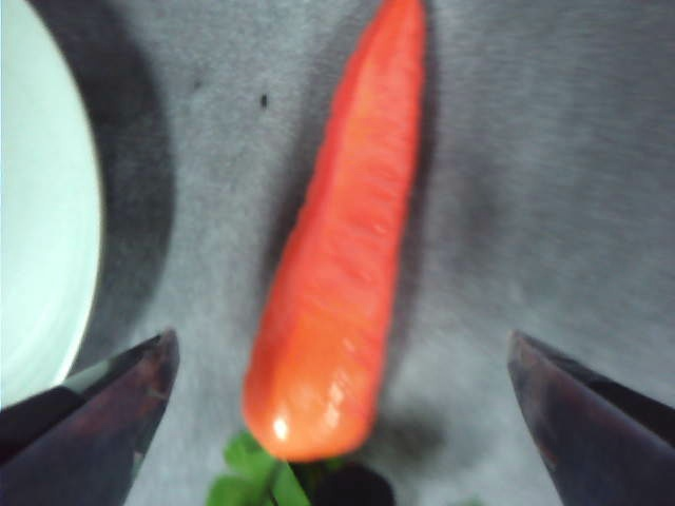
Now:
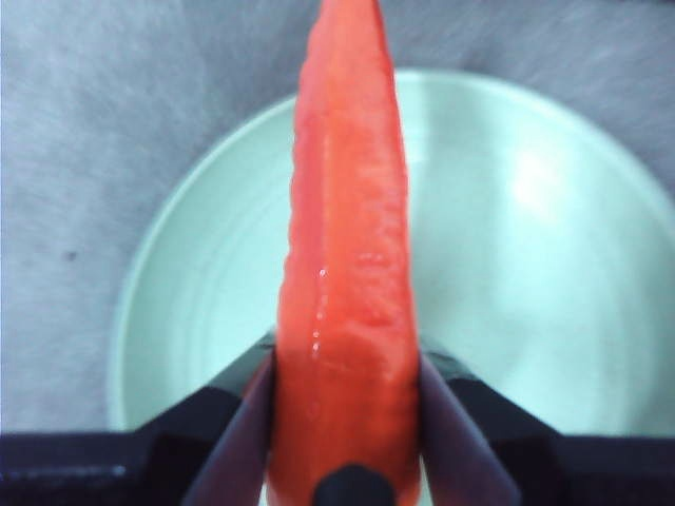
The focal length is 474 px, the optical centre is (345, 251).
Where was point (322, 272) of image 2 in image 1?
moved
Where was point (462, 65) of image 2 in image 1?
out of view
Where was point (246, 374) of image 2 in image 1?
on the gripper
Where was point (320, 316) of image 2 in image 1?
moved
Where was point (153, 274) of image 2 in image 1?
out of view
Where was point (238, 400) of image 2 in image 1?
on the gripper
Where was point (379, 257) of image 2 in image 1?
moved
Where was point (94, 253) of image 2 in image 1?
out of view
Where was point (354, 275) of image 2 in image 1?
moved
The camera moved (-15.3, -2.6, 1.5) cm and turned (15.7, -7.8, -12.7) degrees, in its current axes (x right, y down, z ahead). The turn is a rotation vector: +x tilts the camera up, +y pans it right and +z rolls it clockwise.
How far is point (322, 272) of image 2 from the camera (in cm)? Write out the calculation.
Match in image 1: it moved, so can't triangulate
Depth: about 10.1 cm
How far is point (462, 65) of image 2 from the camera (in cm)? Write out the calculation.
Match in image 1: out of view, so can't triangulate
Depth: about 20.8 cm
